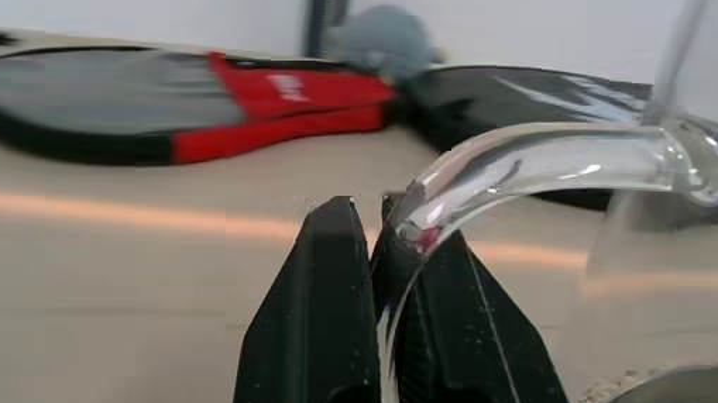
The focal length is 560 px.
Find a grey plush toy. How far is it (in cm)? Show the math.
Pixel: (382, 40)
Edges: (350, 64), (422, 25)
Size in pixels = sqrt((422 - 350)**2 + (64 - 25)**2) = 82 px
True size ~ 6.3 cm
Depth = focal length * true size / size in pixels = 560 * 6.3 / 82 = 43.0 cm
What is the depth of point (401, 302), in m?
0.071
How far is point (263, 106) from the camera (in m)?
0.340
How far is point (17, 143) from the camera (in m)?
0.274
